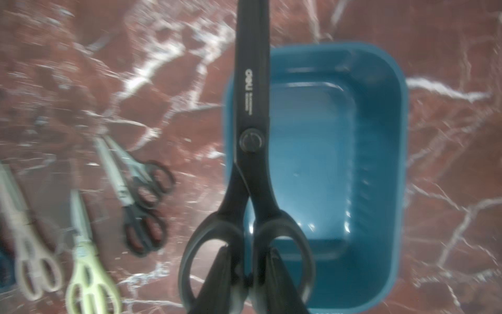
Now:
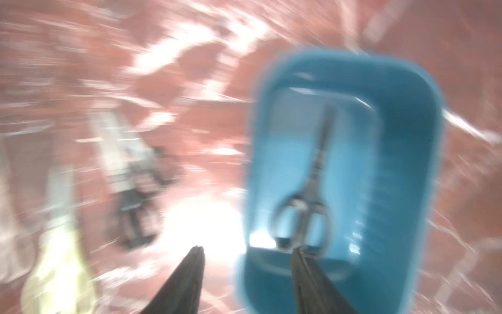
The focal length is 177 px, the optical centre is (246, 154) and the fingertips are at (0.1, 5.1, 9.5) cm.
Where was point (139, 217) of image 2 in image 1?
[148, 224]
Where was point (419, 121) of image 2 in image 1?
[385, 96]
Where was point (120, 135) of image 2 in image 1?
[120, 155]
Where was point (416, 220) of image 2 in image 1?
[395, 192]
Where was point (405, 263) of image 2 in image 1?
[391, 234]
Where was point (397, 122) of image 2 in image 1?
[368, 99]
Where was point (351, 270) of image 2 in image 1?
[346, 248]
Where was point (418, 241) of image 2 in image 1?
[397, 213]
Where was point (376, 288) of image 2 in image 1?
[368, 261]
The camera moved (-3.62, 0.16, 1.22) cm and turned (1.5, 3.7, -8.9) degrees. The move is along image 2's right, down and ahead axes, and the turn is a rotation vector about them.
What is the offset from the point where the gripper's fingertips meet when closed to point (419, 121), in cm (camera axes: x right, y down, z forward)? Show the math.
Same point in image 1: (385, 96)
Lens distortion: small
Without the rotation = (385, 96) rotated by (-1.5, -3.7, 8.9) degrees = (373, 124)
Shift in x = 373 - 419 = -46 px
Pixels from centre = 373 - 246 = 127 px
Depth = (focal length * move right - pixels from centre * move ahead) / shift = (177 * (-3.62) - 127 * 1.22) / (-46) = (-640.74 - 154.94) / (-46) = -795.68 / (-46) = 17.3 cm
Right of the camera: about 17.0 cm
Down from the camera: about -3.0 cm
Offset = (right, down, depth) - fingertips = (17.0, -3.0, 17.3) - (0.1, 5.1, 9.5) = (16.9, -8.1, 7.8) cm
Between the fingers? no
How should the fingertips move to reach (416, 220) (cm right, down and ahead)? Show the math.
Same point in image 1: (395, 192)
Lens distortion: small
Without the rotation = (395, 192) rotated by (-1.5, -3.7, 8.9) degrees = (370, 216)
Shift in x = 370 - 416 = -46 px
Pixels from centre = 370 - 246 = 124 px
Depth = (focal length * move right - pixels from centre * move ahead) / shift = (177 * (-3.62) - 124 * 1.22) / (-46) = (-640.74 - 151.28) / (-46) = -792.02 / (-46) = 17.2 cm
Right of the camera: about 16.6 cm
Down from the camera: about 6.0 cm
Offset = (right, down, depth) - fingertips = (16.6, 6.0, 17.2) - (0.1, 5.1, 9.5) = (16.5, 0.9, 7.7) cm
Between the fingers? no
